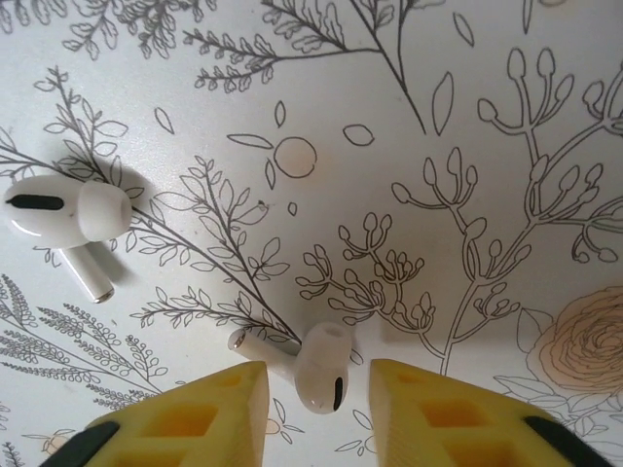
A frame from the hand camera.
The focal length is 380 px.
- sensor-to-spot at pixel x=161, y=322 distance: 0.103 m
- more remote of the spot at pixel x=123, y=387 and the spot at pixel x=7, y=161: The spot at pixel x=123, y=387
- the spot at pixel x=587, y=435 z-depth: 0.119 m
